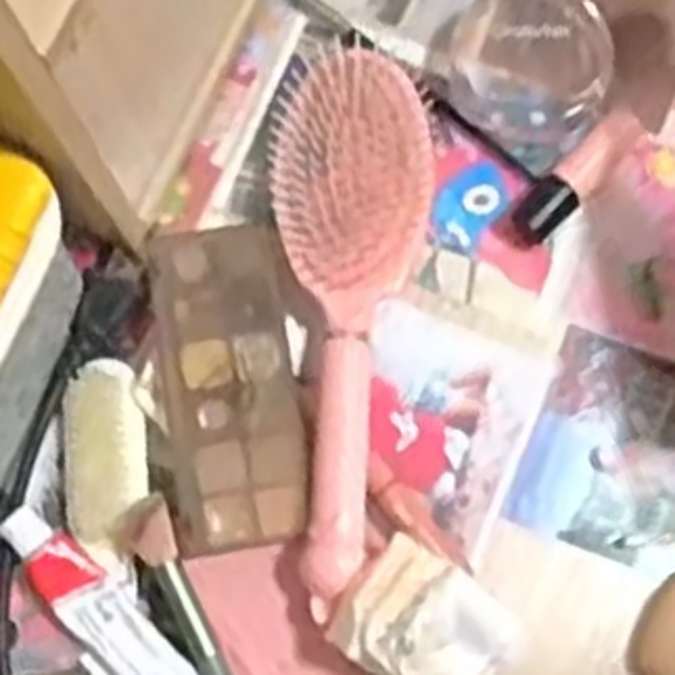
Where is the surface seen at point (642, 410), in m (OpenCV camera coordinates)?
(0.126, 0.030, 0.528)

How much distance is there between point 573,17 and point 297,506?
0.236m

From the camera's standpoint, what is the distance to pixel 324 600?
0.482 metres

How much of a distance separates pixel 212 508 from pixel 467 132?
0.191 meters

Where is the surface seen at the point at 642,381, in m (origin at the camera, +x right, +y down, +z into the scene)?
(0.126, 0.018, 0.530)

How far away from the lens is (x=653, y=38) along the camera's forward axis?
55.1 cm

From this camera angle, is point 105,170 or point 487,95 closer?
point 105,170

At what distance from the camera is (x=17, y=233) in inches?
17.09

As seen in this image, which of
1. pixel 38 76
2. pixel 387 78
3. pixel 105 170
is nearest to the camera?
pixel 38 76

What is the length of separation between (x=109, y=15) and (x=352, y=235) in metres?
0.135

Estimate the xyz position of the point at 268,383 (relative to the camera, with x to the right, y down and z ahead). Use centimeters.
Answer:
(-2.7, 1.8, 51.4)

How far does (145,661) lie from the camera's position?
49.5cm

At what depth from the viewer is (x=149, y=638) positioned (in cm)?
49.6

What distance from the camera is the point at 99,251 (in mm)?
545

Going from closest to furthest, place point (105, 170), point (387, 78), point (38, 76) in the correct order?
point (38, 76) → point (105, 170) → point (387, 78)

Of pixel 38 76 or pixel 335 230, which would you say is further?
pixel 335 230

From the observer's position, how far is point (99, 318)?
525mm

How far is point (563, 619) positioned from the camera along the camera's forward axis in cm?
51.2

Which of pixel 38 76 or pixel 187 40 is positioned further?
pixel 187 40

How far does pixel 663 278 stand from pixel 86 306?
236mm

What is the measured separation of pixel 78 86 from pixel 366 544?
20.1 cm

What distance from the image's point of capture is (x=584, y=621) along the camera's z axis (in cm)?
51.1

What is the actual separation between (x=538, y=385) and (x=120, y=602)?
18.7 cm
